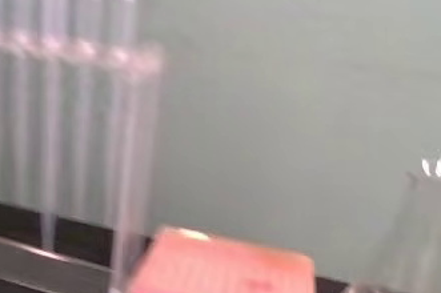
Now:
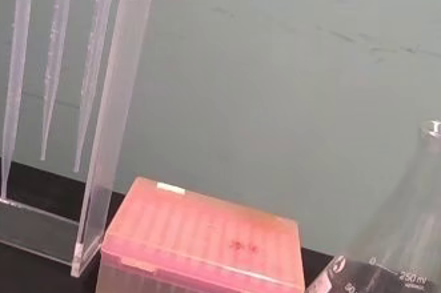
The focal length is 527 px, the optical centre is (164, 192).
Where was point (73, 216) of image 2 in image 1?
[109, 265]
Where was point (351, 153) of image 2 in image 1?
[384, 181]
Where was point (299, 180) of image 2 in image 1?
[336, 210]
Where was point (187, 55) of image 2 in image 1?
[216, 101]
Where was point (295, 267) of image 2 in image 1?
out of view
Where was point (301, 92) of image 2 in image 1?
[329, 127]
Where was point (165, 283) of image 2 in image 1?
out of view
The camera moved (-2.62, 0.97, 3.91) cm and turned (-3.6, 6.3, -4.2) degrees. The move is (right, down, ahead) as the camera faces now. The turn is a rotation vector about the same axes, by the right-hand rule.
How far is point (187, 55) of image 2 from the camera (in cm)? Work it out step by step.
In image 1: (216, 101)
Lens distortion: small
With the camera's turn undone = (216, 101) rotated by (3.6, -6.3, 4.2) degrees = (166, 69)
Shift in x = 166 - 187 = -21 px
Pixels from centre = 166 - 164 = 2 px
Depth = (focal length × move right - pixels from centre × move ahead) / shift = (527 × (-2.62) - 2 × 3.91) / (-21) = (-1380.74 - 7.82) / (-21) = -1388.56 / (-21) = 66.1 cm
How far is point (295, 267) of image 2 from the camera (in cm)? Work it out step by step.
In image 1: out of view, so can't triangulate
Estimated depth ≈ 30.0 cm
